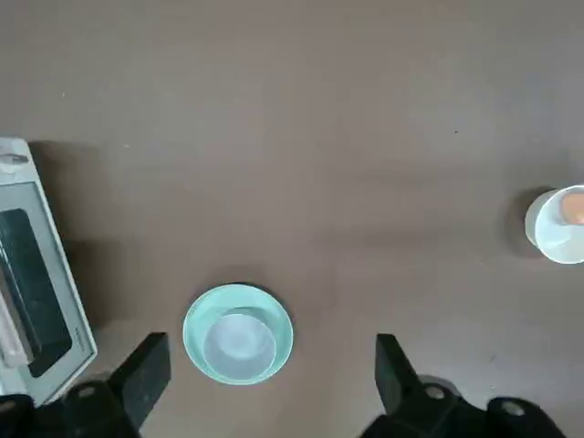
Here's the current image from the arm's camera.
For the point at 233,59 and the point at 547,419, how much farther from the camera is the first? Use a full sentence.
Along the optical axis, the point at 233,59 lies beyond the point at 547,419 by 43.9 centimeters.
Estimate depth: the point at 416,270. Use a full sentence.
The camera is separated from the point at 416,270 by 58.8 centimeters.
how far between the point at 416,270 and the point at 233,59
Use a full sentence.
The point at 233,59 lies at a distance from the point at 416,270 of about 44.2 centimeters.
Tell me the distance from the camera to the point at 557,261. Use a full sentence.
The estimated depth of the point at 557,261 from the camera is 53.8 centimeters.
